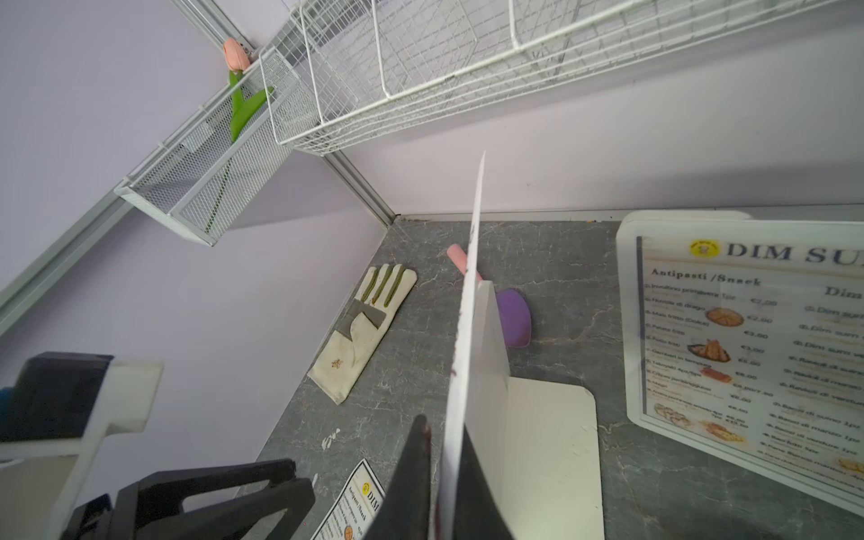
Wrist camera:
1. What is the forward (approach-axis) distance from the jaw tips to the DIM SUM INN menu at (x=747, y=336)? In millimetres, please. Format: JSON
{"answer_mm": 82}
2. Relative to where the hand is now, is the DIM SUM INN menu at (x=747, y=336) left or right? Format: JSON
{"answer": "right"}
